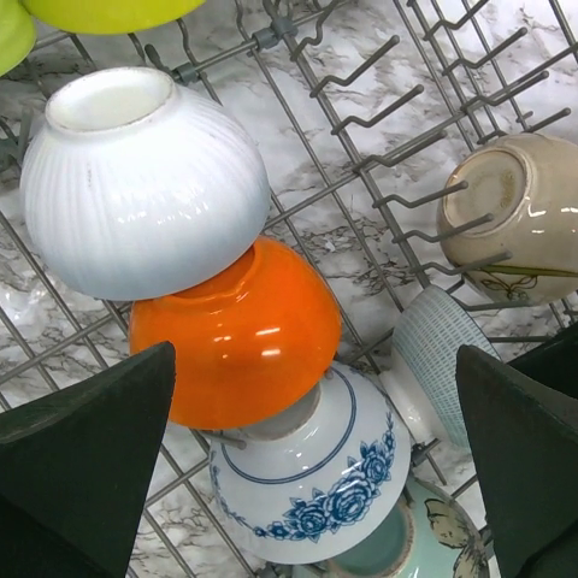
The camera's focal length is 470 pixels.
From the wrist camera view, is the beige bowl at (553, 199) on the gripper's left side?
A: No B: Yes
A
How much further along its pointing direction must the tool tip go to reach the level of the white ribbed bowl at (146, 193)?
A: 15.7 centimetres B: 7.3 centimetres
B
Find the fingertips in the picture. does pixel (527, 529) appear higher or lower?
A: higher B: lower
B
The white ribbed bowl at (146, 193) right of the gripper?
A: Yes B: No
B
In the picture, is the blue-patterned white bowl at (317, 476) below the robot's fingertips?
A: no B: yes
B
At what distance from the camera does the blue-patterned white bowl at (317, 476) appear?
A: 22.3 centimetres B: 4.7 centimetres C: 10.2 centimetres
A
